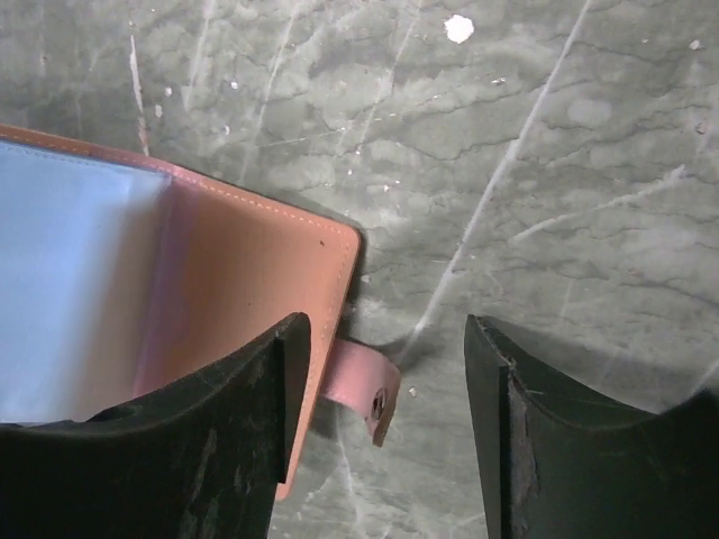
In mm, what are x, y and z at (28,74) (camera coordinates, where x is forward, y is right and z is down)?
(205, -131, -77)

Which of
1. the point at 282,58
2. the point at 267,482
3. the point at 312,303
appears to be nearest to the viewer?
the point at 267,482

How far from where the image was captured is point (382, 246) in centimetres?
15.6

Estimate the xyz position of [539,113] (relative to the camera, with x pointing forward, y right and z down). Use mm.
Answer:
(122, 47, -40)

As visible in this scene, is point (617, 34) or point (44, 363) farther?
point (44, 363)

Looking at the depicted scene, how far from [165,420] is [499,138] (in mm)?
103

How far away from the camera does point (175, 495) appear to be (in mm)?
65

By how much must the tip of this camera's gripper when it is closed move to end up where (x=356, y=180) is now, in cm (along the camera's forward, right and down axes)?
(0.3, -0.9, -4.6)

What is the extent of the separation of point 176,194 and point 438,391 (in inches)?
4.43

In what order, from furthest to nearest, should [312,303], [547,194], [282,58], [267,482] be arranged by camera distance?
1. [312,303]
2. [282,58]
3. [547,194]
4. [267,482]

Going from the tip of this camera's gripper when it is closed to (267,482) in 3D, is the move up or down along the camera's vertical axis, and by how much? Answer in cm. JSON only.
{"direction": "down", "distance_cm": 2.7}

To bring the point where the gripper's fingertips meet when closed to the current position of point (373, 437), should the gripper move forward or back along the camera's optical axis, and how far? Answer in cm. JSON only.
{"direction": "forward", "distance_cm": 1.9}

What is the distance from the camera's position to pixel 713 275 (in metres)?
0.12

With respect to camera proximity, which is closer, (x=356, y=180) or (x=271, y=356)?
(x=271, y=356)

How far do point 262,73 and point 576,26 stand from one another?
0.306 ft

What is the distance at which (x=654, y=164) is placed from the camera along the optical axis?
11.3cm

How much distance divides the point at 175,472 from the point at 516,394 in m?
0.05

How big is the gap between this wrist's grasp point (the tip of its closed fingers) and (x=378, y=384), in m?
0.03

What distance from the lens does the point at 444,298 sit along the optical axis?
15.2 cm

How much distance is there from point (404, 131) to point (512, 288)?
5.5 cm

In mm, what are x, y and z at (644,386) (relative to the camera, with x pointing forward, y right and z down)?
(132, 81, 34)

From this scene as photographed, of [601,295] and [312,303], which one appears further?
[312,303]

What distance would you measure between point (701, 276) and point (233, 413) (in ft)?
0.38

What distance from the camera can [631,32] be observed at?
10.7 cm

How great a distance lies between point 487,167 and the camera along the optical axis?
0.13 m

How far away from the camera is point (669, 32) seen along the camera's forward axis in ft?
0.34

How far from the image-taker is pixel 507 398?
0.08 m
